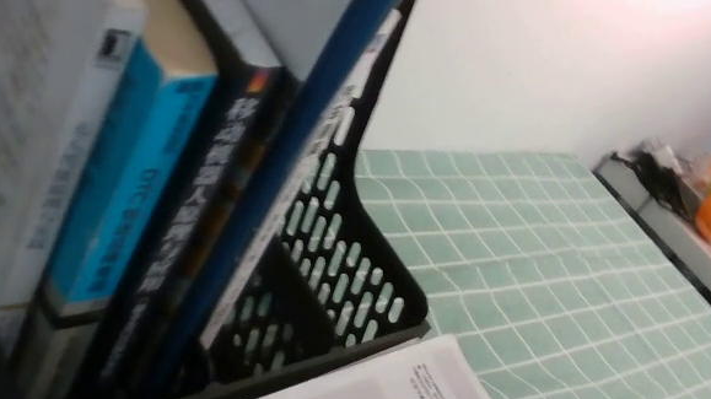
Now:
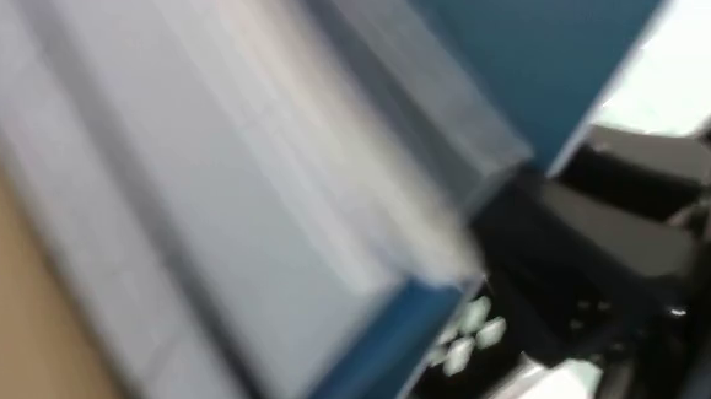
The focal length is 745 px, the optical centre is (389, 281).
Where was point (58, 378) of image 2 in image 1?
[154, 36]
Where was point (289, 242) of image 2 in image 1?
out of view
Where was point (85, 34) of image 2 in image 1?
out of view
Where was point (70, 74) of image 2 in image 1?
out of view
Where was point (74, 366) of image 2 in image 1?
[163, 35]
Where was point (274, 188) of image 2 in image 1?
out of view
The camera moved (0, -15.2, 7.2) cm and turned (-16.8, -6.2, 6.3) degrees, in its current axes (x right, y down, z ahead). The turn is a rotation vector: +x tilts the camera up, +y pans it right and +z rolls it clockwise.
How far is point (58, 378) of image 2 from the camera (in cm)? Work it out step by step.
Same point in image 1: (154, 36)
Lens distortion: small
Without the rotation = (154, 36) rotated by (16.8, 6.2, -6.3) degrees = (171, -198)
Shift in y = -198 - 378 = -576 px
Pixels from centre = -198 - 281 = -479 px
Depth = (focal length * move down - pixels from centre * move ahead) / shift = (745 * (-15.2) - (-479) * 7.2) / (-576) = (-11324 - (-3448.8)) / (-576) = -7875.2 / (-576) = 13.7 cm
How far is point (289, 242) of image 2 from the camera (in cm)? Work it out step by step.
Same point in image 1: out of view, so can't triangulate
Estimated depth ~ 12.1 cm
